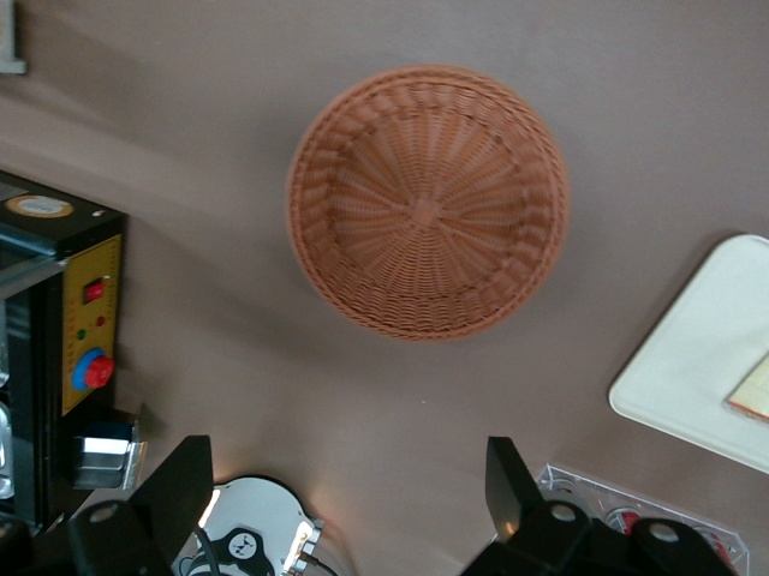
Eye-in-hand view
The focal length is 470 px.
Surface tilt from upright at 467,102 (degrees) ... 34 degrees
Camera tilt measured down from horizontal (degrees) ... 66 degrees
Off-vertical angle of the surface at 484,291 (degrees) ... 39 degrees
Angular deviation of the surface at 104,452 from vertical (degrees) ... 67 degrees
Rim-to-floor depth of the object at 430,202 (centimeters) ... 4.6 cm
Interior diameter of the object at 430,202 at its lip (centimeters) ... 27.5 cm
